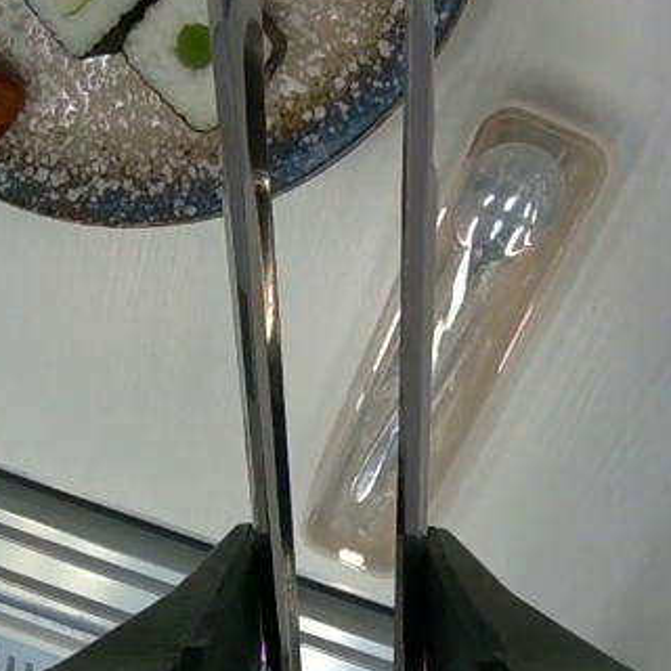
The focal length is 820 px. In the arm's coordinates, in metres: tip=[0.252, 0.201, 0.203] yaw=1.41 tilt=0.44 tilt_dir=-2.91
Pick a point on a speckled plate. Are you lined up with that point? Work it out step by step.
Speckled plate: at (97, 152)
Spot straight below the gripper: (429, 274)
Error right in the picture ≈ -0.127 m
Error up in the picture ≈ 0.041 m
Picture right, in the arm's axes = (cos(yaw), sin(yaw)) = (cos(1.41), sin(1.41)) = (0.160, 0.987)
Picture up, in the arm's axes = (-sin(yaw), cos(yaw)) = (-0.987, 0.160)
Move = error right × picture right + error up × picture up = -0.127 × (0.160, 0.987) + 0.041 × (-0.987, 0.160) = (-0.061, -0.119) m
New position = tip + move = (0.252, 0.201) + (-0.061, -0.119) = (0.191, 0.082) m
Length of the move = √((-0.061)² + (-0.119)²) = 0.134 m
Lined up (within 0.02 m)? 0.134 ≥ 0.02, so no
